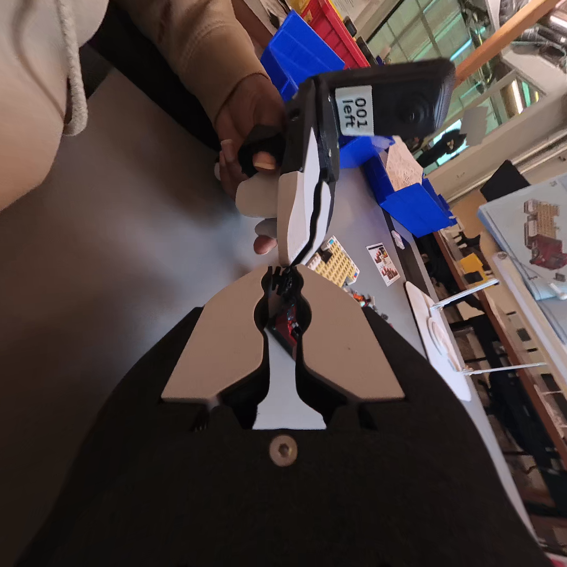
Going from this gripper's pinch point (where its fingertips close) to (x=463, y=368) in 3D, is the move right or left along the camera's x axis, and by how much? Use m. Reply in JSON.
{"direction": "right", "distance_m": 0.353}

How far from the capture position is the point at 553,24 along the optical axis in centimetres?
285.7

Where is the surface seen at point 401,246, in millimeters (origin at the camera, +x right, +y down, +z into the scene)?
(297, -94, 601)

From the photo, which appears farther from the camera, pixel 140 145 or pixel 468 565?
pixel 140 145

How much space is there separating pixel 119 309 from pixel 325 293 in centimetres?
11.7

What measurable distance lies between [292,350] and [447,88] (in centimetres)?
21.8

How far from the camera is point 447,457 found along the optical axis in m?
0.05

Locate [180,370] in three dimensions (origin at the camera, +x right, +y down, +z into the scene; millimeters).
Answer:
(-30, 26, 70)

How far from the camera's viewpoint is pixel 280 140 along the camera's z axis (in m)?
0.16

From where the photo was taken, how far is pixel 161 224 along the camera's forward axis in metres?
0.18

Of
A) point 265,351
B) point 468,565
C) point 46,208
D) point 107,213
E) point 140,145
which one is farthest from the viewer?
point 140,145

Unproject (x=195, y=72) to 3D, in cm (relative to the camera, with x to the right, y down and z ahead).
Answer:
(-7.9, -18.9, 21.3)

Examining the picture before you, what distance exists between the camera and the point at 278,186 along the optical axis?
144 millimetres

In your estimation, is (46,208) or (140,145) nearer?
(46,208)

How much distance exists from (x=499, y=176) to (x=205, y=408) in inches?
93.03

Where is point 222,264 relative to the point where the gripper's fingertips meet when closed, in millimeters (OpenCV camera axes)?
(-51, -7, 55)

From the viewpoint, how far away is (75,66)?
12.1cm

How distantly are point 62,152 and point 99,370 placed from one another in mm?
138

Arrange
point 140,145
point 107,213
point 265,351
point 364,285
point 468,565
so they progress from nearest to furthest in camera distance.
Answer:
point 468,565, point 265,351, point 107,213, point 140,145, point 364,285

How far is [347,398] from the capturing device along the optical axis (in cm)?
6.4

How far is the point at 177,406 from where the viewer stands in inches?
2.43

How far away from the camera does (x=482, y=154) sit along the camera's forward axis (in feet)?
13.62

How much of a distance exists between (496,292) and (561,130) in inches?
120.71

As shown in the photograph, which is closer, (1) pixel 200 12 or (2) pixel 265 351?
(2) pixel 265 351

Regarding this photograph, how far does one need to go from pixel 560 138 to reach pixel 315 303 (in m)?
6.05

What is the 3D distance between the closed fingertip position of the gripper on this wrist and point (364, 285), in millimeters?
259

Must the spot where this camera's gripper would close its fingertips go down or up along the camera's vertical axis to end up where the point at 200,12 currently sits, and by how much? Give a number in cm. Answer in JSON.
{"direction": "up", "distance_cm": 21.6}
